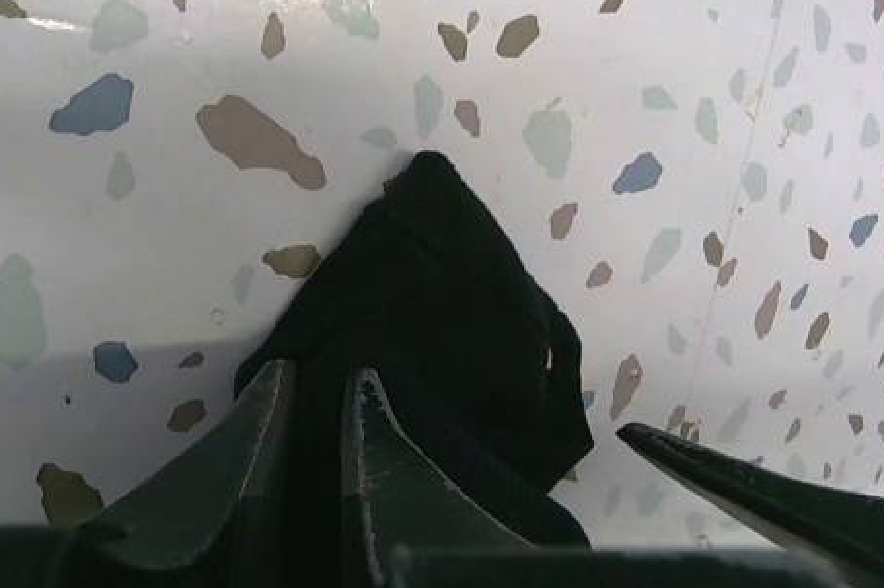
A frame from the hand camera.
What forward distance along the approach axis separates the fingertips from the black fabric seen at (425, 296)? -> About 2.9 cm.
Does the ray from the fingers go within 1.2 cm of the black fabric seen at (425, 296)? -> No.
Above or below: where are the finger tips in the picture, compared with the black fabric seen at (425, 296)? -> Below.
